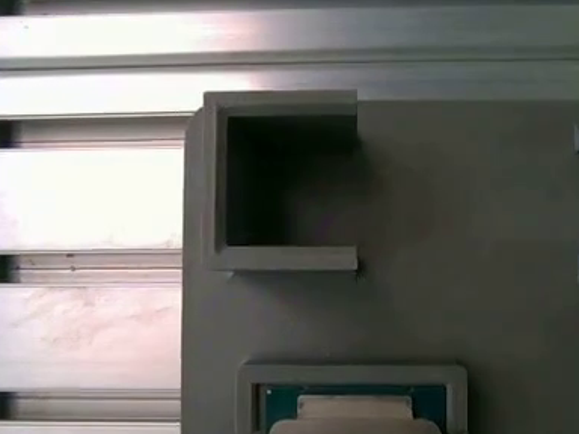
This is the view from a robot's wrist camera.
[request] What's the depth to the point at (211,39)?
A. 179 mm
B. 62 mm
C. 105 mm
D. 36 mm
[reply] A. 179 mm
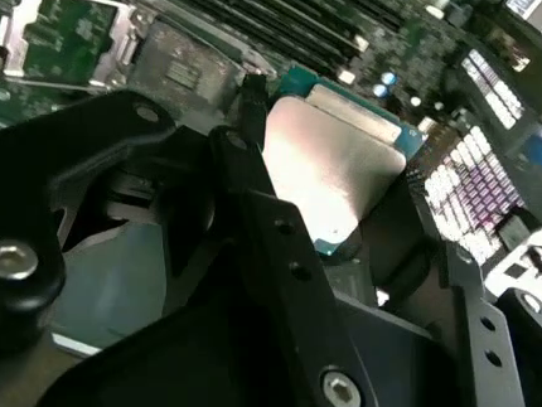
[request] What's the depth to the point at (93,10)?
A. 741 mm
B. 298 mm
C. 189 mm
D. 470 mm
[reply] B. 298 mm
